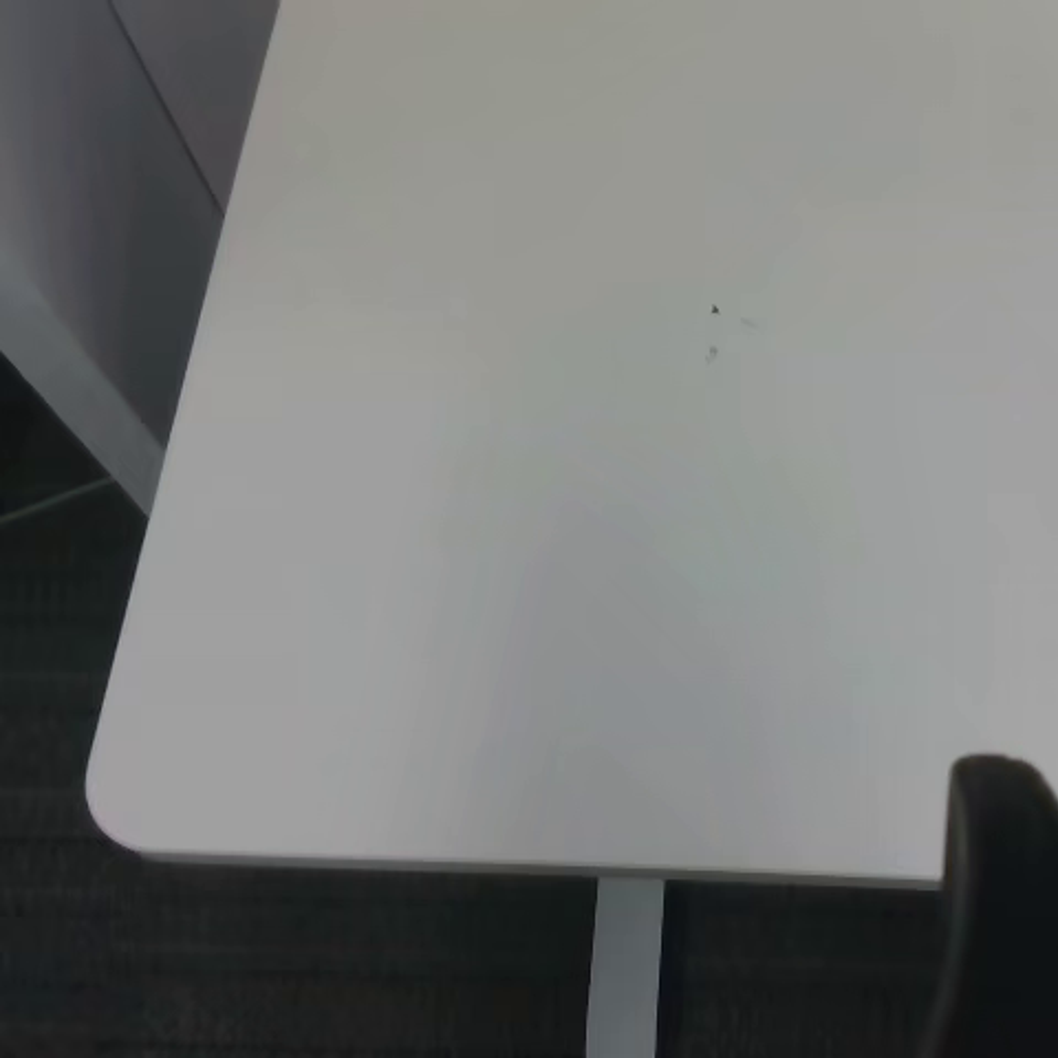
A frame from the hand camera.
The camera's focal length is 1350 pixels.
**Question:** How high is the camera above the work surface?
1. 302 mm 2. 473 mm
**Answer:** 2.

